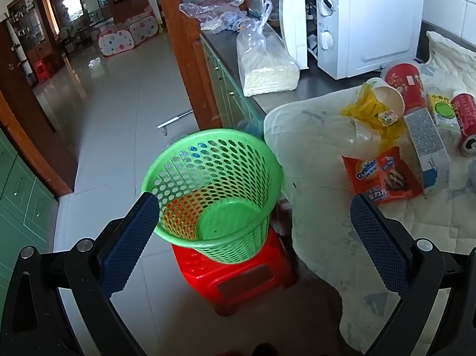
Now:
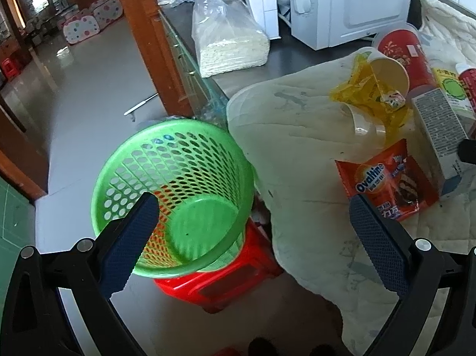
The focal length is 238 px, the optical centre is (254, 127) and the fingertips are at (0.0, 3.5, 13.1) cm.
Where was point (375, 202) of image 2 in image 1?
[368, 185]
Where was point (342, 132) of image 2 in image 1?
[349, 140]
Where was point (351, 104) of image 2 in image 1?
[357, 119]
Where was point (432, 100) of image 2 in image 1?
[418, 117]
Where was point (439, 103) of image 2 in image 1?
[424, 118]
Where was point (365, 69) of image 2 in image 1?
[369, 94]
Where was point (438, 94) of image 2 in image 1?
[423, 112]
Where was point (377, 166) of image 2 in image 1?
[372, 161]
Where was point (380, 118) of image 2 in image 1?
[378, 130]
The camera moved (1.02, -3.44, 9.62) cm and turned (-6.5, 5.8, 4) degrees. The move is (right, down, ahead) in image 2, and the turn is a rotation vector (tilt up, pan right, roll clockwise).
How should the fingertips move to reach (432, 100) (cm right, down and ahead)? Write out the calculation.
Match in image 1: (418, 117)
Lens distortion: too large to triangulate
Estimated depth ≈ 20.6 cm
Right of the camera ≈ 19.5 cm
Down from the camera ≈ -3.0 cm
Offset = (right, down, depth) − fingertips = (19.5, -3.0, 20.6) − (0.0, 3.5, 13.1) = (19.5, -6.5, 7.5) cm
Would the fingertips close on that exact spot? no
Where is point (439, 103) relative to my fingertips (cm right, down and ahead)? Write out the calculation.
Match in image 1: (424, 118)
Lens distortion: too large to triangulate
Estimated depth ≈ 19.8 cm
Right of the camera ≈ 19.9 cm
Down from the camera ≈ -2.6 cm
Offset = (right, down, depth) − fingertips = (19.9, -2.6, 19.8) − (0.0, 3.5, 13.1) = (19.9, -6.1, 6.7) cm
Would the fingertips close on that exact spot? no
